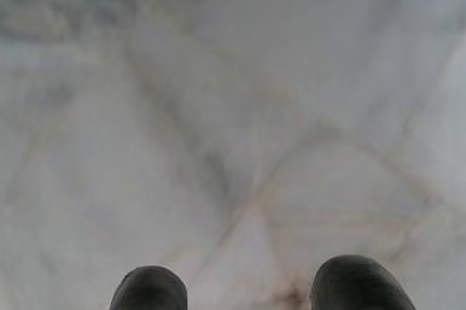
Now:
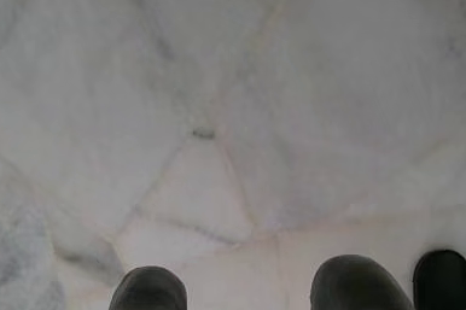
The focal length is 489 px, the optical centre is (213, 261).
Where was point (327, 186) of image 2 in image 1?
[84, 293]
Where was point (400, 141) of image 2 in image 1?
[143, 254]
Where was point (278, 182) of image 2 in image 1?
[41, 291]
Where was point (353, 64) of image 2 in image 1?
[102, 188]
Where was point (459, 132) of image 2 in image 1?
[191, 245]
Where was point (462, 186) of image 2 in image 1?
[197, 292]
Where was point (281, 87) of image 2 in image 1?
[44, 208]
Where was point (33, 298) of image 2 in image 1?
out of view
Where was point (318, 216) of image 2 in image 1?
out of view
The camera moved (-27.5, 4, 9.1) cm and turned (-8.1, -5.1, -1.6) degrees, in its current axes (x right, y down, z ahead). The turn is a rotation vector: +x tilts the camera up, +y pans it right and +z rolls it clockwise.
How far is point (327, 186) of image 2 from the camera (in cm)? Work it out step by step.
Same point in image 1: (84, 293)
Lens distortion: small
With the camera's turn undone = (84, 293) rotated by (8.1, 5.1, 1.6) degrees = (130, 221)
Parallax in x = 130 - 327 = -197 px
Pixels from centre = 130 - 213 = -83 px
Depth = (focal length · move right - pixels from centre · move ahead) / parallax = (489 · (-27.5) - (-83) · 9.1) / (-197) = (-13447.5 - (-755.3)) / (-197) = -12692.2 / (-197) = 64.4 cm
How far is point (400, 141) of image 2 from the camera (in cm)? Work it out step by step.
Same point in image 1: (143, 254)
Lens distortion: small
With the camera's turn undone = (143, 254) rotated by (8.1, 5.1, 1.6) degrees = (188, 183)
Parallax in x = 188 - 400 = -212 px
Pixels from centre = 188 - 213 = -25 px
Depth = (focal length · move right - pixels from centre · move ahead) / parallax = (489 · (-27.5) - (-25) · 9.1) / (-212) = (-13447.5 - (-227.5)) / (-212) = -13220 / (-212) = 62.4 cm
